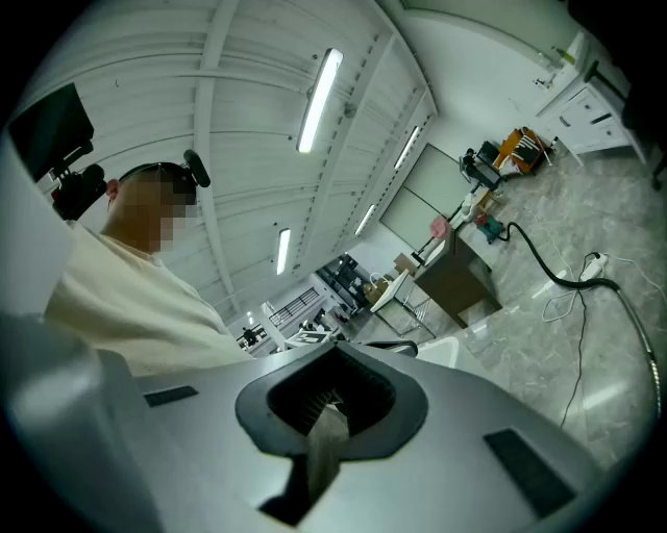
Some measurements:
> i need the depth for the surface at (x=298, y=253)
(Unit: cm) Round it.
394cm
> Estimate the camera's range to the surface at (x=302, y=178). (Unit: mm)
2339mm
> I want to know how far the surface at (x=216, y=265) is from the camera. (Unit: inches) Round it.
84in
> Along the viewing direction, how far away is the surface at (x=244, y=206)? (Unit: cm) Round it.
193cm
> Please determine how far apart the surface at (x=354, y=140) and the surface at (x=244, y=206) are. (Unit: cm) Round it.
228cm
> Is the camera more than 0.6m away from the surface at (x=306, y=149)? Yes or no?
yes
